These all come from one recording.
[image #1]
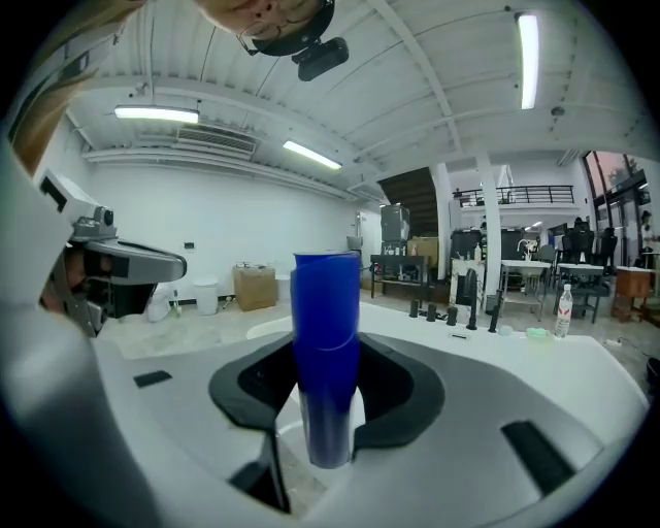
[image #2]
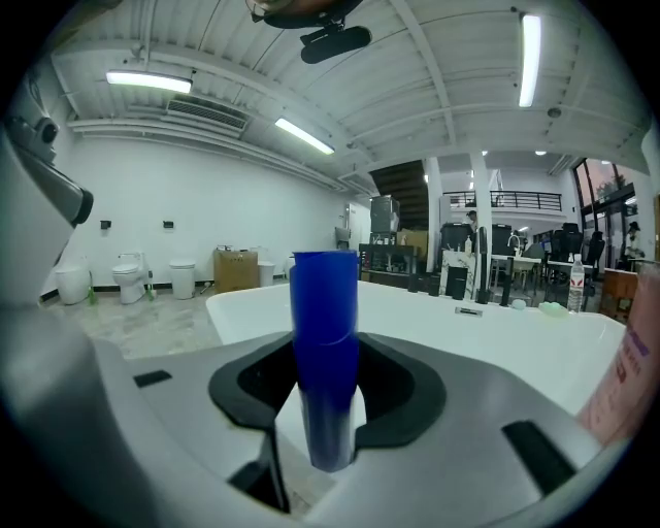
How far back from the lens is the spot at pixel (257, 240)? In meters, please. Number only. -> 3.08
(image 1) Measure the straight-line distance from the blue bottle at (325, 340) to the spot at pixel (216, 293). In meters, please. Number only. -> 2.72
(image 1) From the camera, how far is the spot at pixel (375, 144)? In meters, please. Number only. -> 2.13
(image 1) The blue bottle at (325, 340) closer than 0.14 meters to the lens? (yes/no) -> Yes.
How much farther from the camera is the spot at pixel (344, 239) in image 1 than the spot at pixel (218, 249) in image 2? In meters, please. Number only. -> 2.31
